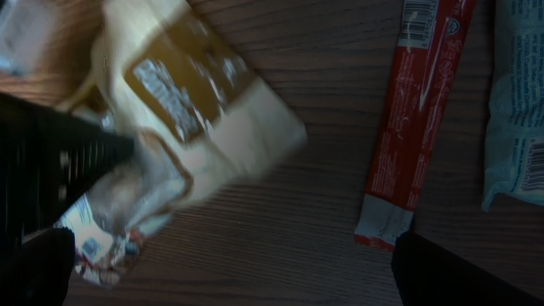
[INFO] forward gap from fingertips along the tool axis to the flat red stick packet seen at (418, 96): 9.0cm
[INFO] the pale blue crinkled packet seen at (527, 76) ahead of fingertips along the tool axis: 6.6cm
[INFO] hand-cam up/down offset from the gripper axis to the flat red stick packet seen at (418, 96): Up by 1.4cm
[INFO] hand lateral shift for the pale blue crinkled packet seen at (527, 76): Right by 12.4cm
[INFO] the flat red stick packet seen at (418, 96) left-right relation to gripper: Right
